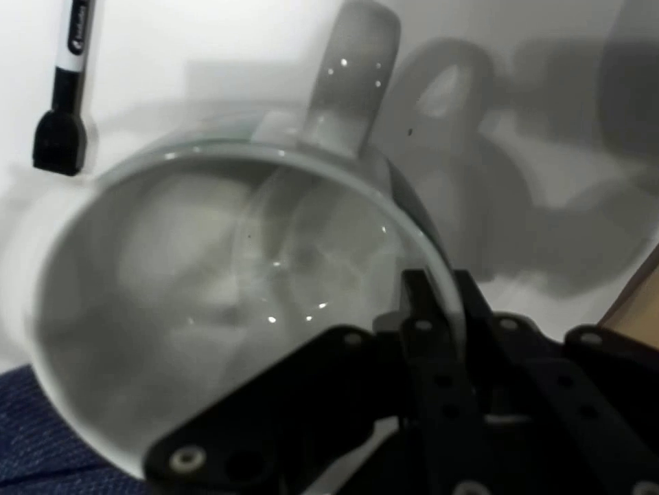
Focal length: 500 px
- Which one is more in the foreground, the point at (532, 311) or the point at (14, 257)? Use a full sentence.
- Comparing the point at (532, 311) and the point at (14, 257), the smaller distance from the camera belongs to the point at (14, 257).
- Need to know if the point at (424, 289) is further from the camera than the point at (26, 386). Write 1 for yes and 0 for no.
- 0
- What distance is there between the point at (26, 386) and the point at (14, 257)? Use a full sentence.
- A string stretched from the point at (26, 386) to the point at (14, 257) would measure 6.8 centimetres.
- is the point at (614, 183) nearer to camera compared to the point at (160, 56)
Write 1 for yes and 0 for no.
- 0
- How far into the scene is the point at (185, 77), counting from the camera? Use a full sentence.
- Seen from the camera, the point at (185, 77) lies at a depth of 22.5 centimetres.
